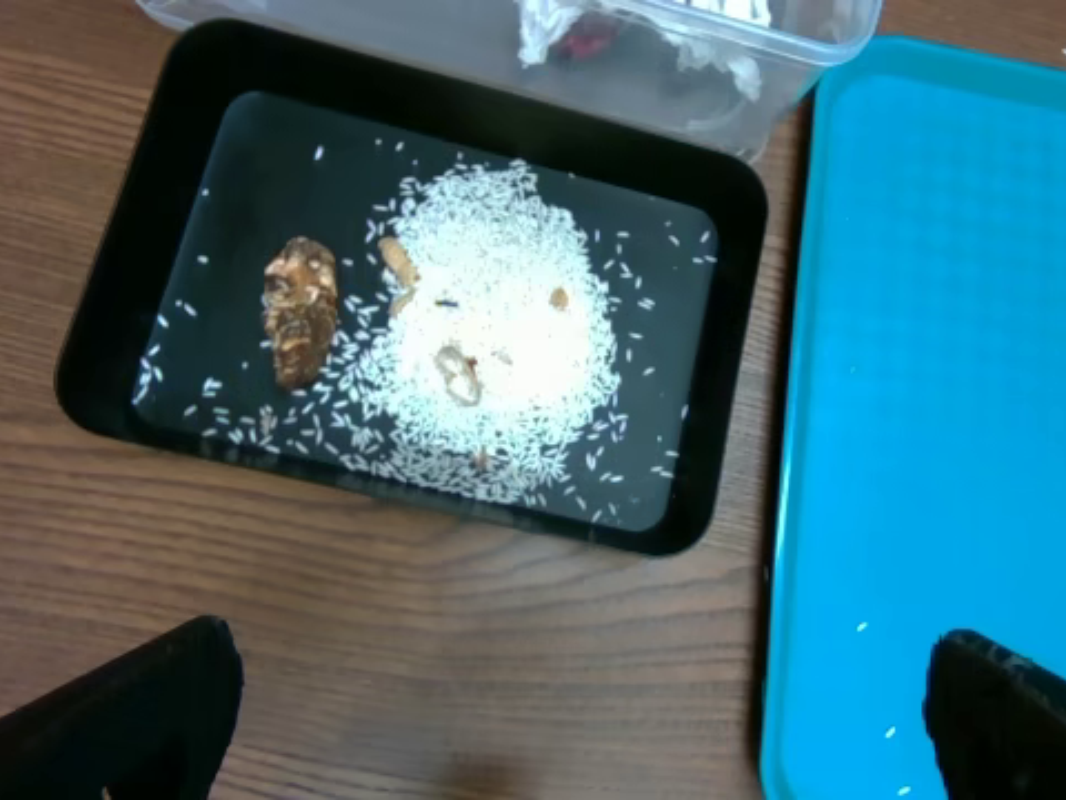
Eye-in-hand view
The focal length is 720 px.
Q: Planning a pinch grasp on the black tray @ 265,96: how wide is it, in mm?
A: 189 millimeters
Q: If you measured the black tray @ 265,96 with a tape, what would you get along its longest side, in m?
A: 0.270 meters
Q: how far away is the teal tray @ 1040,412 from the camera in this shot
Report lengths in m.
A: 0.376 meters
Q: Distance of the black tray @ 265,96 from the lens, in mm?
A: 343 millimeters
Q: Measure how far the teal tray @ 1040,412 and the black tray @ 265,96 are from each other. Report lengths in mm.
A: 422 millimeters
